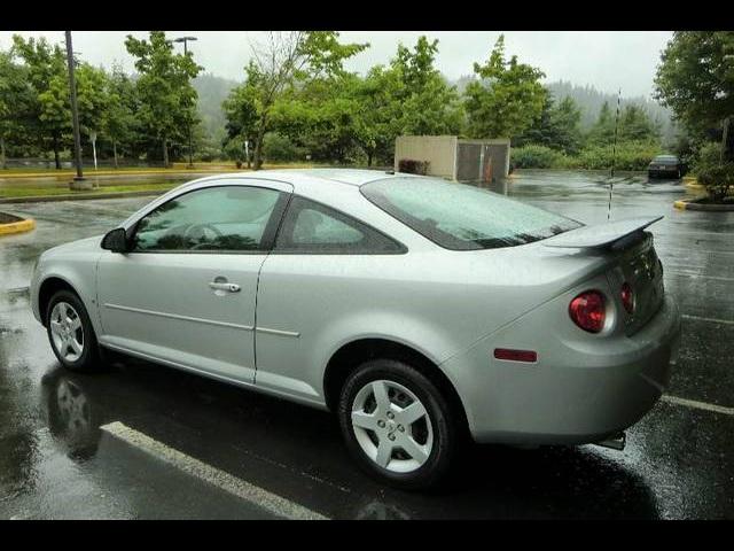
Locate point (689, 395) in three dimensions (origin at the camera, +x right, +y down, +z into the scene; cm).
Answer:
(220, 82, 413)

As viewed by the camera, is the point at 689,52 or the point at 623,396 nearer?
the point at 623,396

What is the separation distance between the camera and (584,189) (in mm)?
26875

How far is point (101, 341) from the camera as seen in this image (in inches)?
173

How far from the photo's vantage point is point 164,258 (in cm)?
388

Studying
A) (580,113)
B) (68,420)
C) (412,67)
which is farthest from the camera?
(580,113)

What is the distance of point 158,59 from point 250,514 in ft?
126

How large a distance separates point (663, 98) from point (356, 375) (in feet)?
107

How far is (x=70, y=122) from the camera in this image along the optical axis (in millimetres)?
32094

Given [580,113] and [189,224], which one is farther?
[580,113]

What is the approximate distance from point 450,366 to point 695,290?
5.78 meters

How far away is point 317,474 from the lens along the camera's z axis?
315 cm

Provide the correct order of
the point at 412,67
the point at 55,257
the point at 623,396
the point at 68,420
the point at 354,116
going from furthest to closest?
the point at 412,67
the point at 354,116
the point at 55,257
the point at 68,420
the point at 623,396

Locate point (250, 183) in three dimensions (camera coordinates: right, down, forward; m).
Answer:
(-0.71, -0.56, 3.69)

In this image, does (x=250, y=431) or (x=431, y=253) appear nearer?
(x=431, y=253)

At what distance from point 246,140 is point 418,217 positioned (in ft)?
117

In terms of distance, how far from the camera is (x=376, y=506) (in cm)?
285

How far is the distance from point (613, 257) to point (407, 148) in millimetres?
29831

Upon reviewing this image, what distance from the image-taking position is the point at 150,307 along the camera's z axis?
3953mm

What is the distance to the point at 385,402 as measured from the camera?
296 centimetres

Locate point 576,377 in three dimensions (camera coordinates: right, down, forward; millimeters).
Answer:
(871, 422, 2525)

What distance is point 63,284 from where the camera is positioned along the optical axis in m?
4.65

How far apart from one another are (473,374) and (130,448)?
2.04 metres
